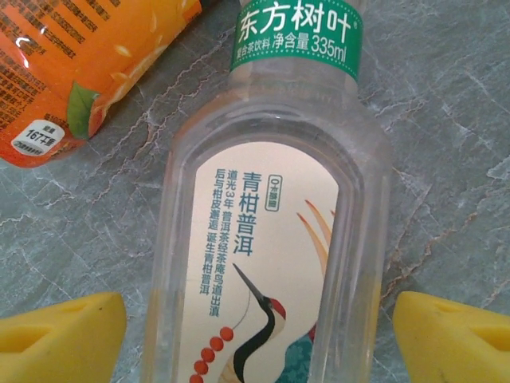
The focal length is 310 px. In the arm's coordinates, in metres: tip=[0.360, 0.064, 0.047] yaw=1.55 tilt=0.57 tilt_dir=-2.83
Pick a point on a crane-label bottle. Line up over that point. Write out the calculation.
Crane-label bottle: at (268, 265)
Spot straight below the gripper: (259, 306)
Error right in the image ~ 0.008 m
Error up in the image ~ 0.017 m
Image right, in the arm's axes = (cos(yaw), sin(yaw)) = (cos(1.55), sin(1.55)) = (0.021, 1.000)
Image up, in the arm's axes = (-sin(yaw), cos(yaw)) = (-1.000, 0.021)
Move = error right * image right + error up * image up = 0.008 * (0.021, 1.000) + 0.017 * (-1.000, 0.021) = (-0.017, 0.008) m
Goal = tip + move = (0.360, 0.064) + (-0.017, 0.008) = (0.343, 0.072) m
Distance to move = sqrt((-0.017)**2 + 0.008**2) = 0.019 m
Lined up before moving (within 0.02 m)? 0.019 < 0.02, so yes
